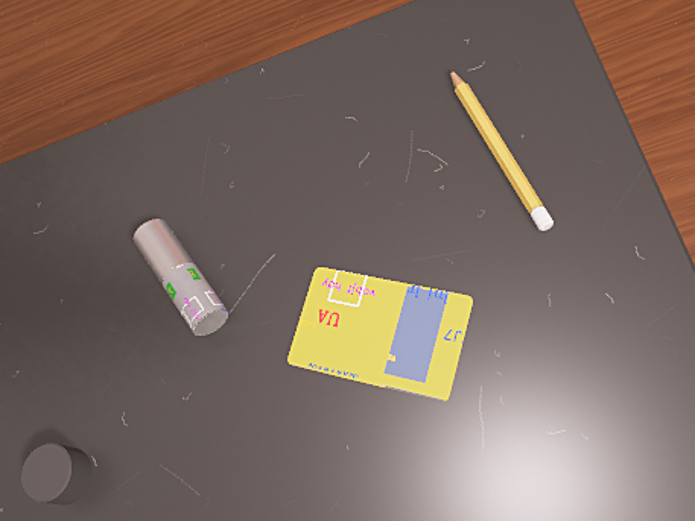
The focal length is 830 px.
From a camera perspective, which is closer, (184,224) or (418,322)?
(418,322)

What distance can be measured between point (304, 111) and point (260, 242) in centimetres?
8.2

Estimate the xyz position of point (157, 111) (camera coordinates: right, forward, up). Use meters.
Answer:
(-0.117, 0.506, 0.092)

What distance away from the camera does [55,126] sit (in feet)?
5.816

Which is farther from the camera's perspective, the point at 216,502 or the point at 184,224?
the point at 184,224

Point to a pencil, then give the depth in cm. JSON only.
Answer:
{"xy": [502, 154], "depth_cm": 42.2}

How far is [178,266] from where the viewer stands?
43.9 centimetres

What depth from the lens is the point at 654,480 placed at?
358mm

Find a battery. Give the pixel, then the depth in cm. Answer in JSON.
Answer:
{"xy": [180, 277], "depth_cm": 43.6}

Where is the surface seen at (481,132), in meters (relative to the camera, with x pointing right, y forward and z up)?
(0.070, 0.433, 0.067)

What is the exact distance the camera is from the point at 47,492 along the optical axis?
0.415m

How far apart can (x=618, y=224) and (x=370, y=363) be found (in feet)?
0.455

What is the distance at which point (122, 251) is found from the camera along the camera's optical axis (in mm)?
478

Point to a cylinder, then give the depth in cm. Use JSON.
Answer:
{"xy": [57, 474], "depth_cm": 41.7}

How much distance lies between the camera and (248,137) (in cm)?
48.0

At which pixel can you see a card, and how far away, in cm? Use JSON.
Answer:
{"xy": [382, 333], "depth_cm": 41.5}

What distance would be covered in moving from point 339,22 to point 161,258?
1303 millimetres

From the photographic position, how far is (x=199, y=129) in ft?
1.615

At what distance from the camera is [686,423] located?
36.2 centimetres

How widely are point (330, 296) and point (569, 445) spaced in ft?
0.454
